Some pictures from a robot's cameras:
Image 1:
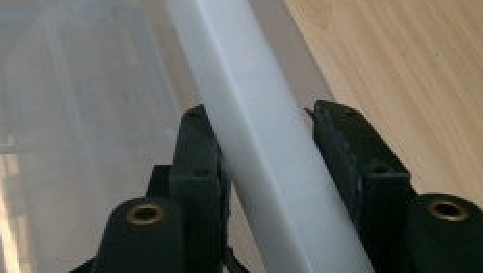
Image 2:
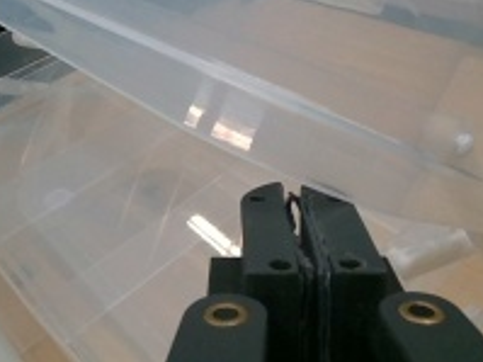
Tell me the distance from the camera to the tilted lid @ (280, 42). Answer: 10.6 cm
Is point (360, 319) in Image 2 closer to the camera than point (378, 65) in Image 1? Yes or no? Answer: yes
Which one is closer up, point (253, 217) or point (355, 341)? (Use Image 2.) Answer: point (355, 341)
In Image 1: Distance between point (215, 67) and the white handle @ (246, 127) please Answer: 1.5 cm
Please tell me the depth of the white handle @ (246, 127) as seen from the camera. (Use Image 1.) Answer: 9.0 cm
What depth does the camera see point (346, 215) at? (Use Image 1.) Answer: 8.6 cm
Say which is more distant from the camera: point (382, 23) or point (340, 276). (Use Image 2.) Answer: point (382, 23)
